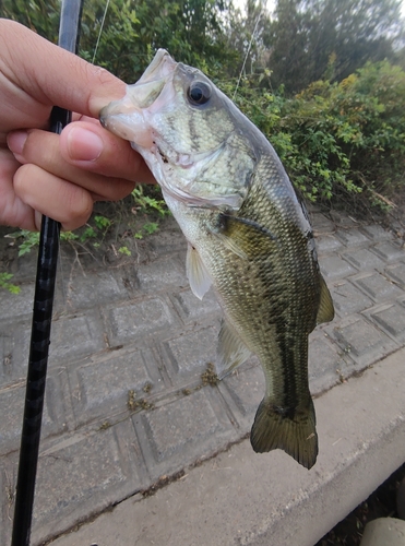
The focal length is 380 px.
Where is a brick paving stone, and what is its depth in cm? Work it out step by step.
Pixel: (183, 430)
Endpoints: (143, 451), (225, 410)
Size in pixels = √((225 - 143)² + (451 - 410)²) = 92 px
Real size ≈ 27.0 cm
Distance from the camera = focal length · real size / size in pixels = 380 · 27.0 / 92 = 111.5 cm
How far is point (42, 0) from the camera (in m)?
1.184
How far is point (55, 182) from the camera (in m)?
0.720
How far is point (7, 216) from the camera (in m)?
0.891
